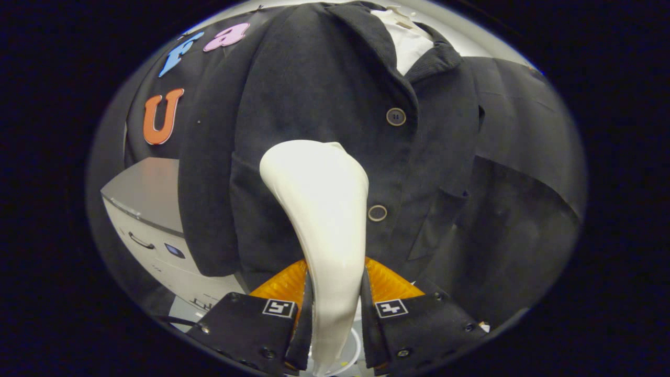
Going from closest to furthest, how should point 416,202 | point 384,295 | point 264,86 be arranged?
point 384,295 → point 264,86 → point 416,202

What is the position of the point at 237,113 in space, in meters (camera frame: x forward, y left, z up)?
(0.130, 0.103, 0.089)

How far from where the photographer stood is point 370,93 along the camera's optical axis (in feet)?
0.463

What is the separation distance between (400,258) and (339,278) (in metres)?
0.169

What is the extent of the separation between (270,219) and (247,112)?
129mm

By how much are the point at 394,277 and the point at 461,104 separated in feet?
0.878

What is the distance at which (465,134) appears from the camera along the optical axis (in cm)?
18.0

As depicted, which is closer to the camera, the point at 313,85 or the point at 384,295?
the point at 384,295

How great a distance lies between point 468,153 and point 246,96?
11.85 inches

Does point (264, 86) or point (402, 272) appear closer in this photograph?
point (264, 86)

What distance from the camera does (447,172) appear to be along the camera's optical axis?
0.623ft

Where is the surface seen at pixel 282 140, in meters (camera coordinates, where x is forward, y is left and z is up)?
(0.142, 0.052, 0.053)

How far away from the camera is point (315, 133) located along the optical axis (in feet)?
0.480

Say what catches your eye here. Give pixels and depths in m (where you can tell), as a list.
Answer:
- grey cabinet [146,209]
- white garment steamer [319,209]
- dark button-front jacket [324,94]: 0.136 m
- black booth wall [523,157]

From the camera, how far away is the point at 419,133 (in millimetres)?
164

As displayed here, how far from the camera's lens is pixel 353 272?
10.2 centimetres

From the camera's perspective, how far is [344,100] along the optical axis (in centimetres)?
14.2

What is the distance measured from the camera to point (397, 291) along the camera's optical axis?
0.264 feet
